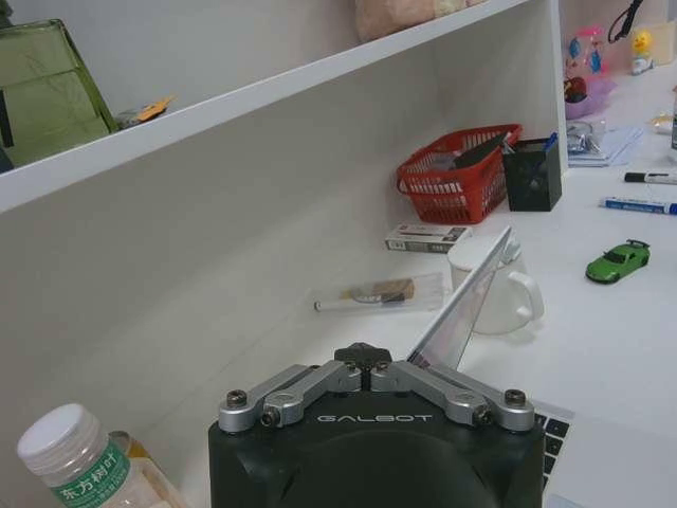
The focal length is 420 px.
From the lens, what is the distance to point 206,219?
0.567m

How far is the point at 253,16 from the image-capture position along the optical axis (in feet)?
1.896

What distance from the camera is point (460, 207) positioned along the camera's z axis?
2.483ft

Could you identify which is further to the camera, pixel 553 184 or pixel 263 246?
pixel 553 184

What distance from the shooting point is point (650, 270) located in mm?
519

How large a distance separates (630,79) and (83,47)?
149.4 centimetres

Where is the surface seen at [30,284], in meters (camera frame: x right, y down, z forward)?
(-0.328, 0.024, 0.436)

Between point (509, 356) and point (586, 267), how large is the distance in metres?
0.199

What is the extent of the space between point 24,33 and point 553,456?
1.756 feet

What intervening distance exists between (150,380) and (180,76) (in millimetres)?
390

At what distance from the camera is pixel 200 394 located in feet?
1.889

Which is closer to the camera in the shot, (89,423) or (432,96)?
(89,423)

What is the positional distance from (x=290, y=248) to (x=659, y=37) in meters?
1.367

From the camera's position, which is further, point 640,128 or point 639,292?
point 640,128

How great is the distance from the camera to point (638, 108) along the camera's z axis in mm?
1056

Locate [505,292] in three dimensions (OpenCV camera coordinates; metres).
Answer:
(0.187, 0.036, 0.471)

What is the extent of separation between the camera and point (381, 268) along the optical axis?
2.396 ft

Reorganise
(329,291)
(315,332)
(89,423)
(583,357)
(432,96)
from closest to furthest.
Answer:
(89,423) < (583,357) < (315,332) < (329,291) < (432,96)

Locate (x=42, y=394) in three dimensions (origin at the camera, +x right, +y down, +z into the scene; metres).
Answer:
(-0.329, 0.147, 0.457)

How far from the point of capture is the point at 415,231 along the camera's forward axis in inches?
30.14

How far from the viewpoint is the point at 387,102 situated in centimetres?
79.9

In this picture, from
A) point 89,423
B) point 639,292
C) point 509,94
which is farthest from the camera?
point 509,94

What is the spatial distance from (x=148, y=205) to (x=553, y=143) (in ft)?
2.124
